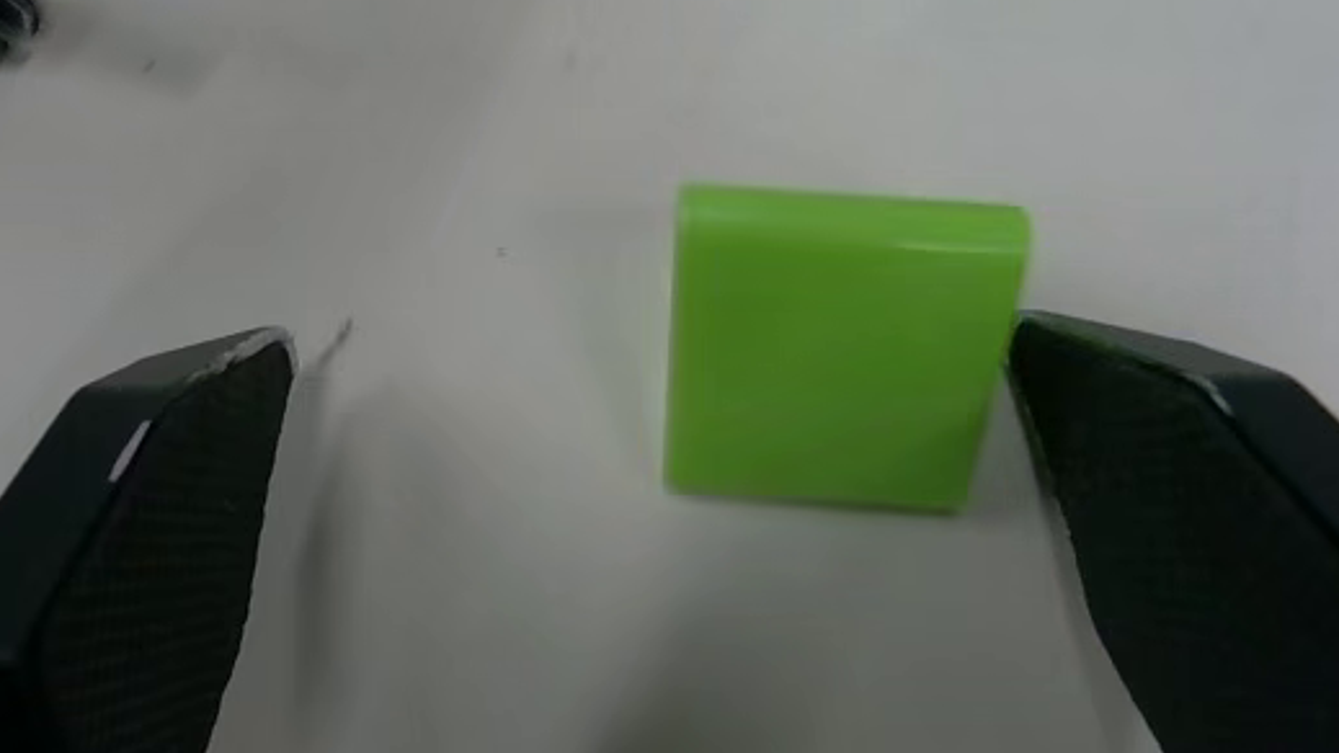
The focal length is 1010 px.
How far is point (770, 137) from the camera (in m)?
0.118
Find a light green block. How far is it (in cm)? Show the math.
Position in the image: (839, 346)
Edges: (669, 339), (1003, 362)
Size in pixels = √((1003 − 669)² + (362 − 339)²) = 335 px
True size ≈ 2.9 cm
Depth = focal length × true size / size in pixels = 1010 × 2.9 / 335 = 8.7 cm
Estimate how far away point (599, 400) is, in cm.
10.4
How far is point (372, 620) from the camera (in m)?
0.095
